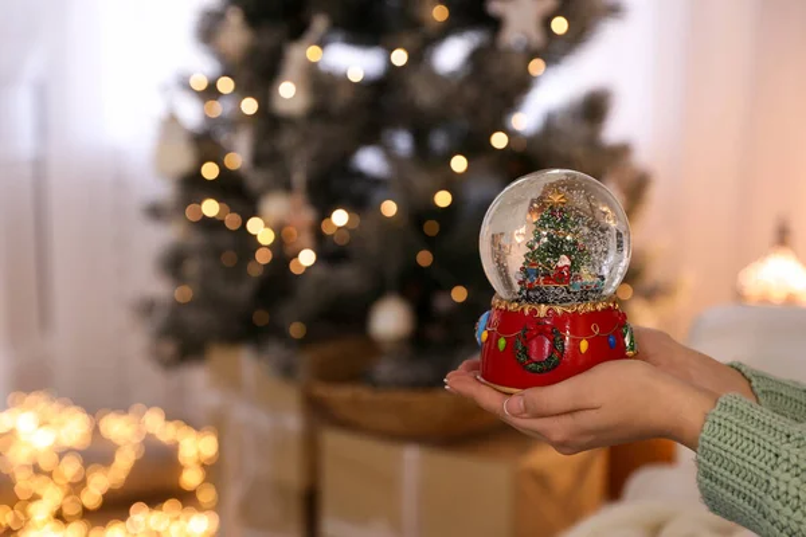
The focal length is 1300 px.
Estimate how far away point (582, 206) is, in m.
0.852
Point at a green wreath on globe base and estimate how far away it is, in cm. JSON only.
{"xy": [543, 363], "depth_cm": 83.8}
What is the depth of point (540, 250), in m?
0.841
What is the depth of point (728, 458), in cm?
77.5
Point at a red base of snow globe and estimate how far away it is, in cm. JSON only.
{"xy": [550, 341], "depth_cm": 83.6}
